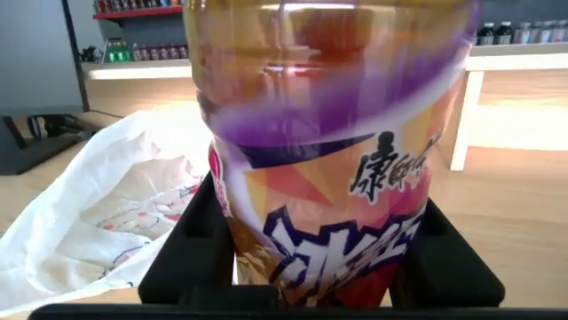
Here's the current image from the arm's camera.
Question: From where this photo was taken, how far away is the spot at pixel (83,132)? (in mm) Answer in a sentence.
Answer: The spot at pixel (83,132) sits 763 millimeters from the camera.

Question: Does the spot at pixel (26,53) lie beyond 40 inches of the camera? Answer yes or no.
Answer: no

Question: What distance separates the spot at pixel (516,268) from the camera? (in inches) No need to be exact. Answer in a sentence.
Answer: The range from the camera to the spot at pixel (516,268) is 12 inches.

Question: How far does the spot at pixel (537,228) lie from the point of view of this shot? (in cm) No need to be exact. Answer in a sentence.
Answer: The spot at pixel (537,228) is at a depth of 35 centimeters.

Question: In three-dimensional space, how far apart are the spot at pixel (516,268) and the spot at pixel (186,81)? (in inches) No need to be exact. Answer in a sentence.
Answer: The spot at pixel (516,268) and the spot at pixel (186,81) sit about 26 inches from each other.

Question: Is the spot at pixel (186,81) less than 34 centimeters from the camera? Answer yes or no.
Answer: no

